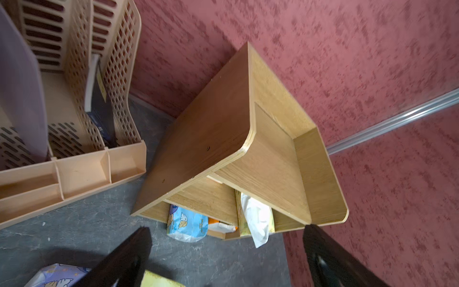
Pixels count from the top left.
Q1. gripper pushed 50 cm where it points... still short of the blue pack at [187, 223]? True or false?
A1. false

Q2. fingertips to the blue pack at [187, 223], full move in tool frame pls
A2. 11.1 cm to the left, 29.6 cm down, 23.6 cm forward

